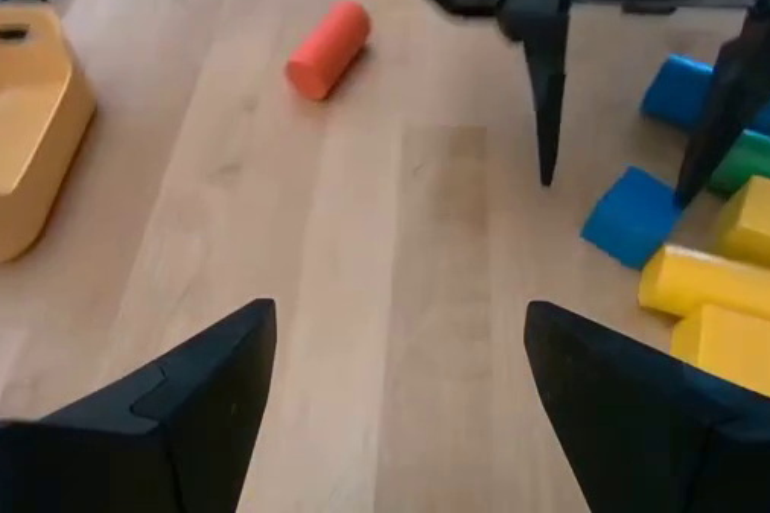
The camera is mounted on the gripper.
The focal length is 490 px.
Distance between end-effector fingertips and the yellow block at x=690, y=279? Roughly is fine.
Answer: Measured from the fingertips, the yellow block at x=690, y=279 is 16 centimeters away.
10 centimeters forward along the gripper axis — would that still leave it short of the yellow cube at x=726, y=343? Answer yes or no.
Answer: No
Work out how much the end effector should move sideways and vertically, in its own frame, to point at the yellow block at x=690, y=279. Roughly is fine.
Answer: To center the yellow block at x=690, y=279 on the tool axis, the gripper moves 13 centimeters to the right and 3 centimeters down.
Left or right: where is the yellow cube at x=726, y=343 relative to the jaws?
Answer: For alignment with the yellow cube at x=726, y=343, the direction of travel is right.
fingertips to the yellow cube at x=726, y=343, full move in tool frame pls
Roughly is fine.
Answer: The fingertips will meet the yellow cube at x=726, y=343 after a gripper-frame move of 13 centimeters to the right, 4 centimeters down and 6 centimeters forward.
